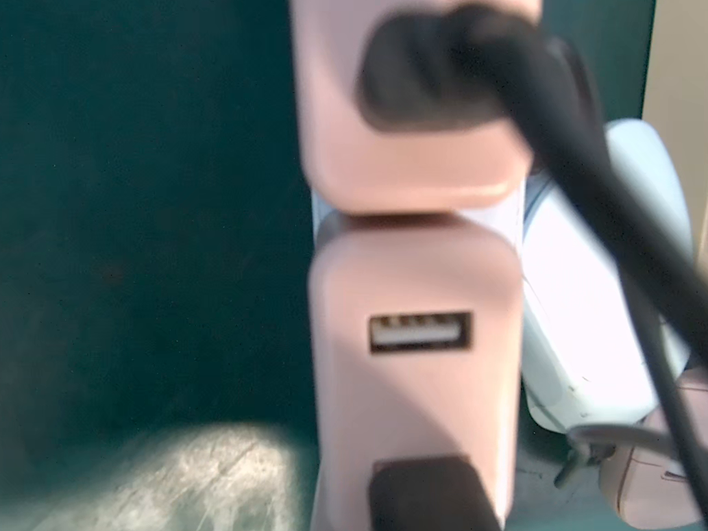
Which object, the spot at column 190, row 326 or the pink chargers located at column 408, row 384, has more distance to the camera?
spot at column 190, row 326
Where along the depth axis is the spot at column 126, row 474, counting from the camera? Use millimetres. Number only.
110
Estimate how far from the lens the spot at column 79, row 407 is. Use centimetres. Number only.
10.4
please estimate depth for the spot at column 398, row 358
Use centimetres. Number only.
6.0
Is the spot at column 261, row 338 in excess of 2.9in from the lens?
yes
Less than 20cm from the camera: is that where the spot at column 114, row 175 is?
yes
